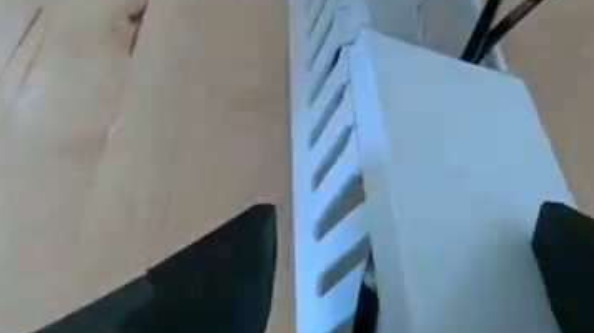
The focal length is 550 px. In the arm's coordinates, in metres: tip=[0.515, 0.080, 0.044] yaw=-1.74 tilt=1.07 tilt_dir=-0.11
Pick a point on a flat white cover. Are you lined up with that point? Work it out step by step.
Flat white cover: pixel (456, 220)
Spot straight below the gripper: (412, 238)
Gap right in the image ~ 0.008 m
Gap up in the image ~ -0.002 m
Image right, in the arm's axes = (cos(yaw), sin(yaw)) = (cos(-1.74), sin(-1.74)) = (-0.168, -0.986)
Image up, in the arm's axes = (-sin(yaw), cos(yaw)) = (0.986, -0.168)
Move = gap right * image right + gap up * image up = 0.008 * (-0.168, -0.986) + (-0.002) * (0.986, -0.168) = (-0.003, -0.008) m
New position = tip + move = (0.515, 0.080) + (-0.003, -0.008) = (0.512, 0.072) m
Distance to move = sqrt((-0.003)**2 + (-0.008)**2) = 0.009 m
Lined up (within 0.02 m)? 0.009 < 0.02, so yes
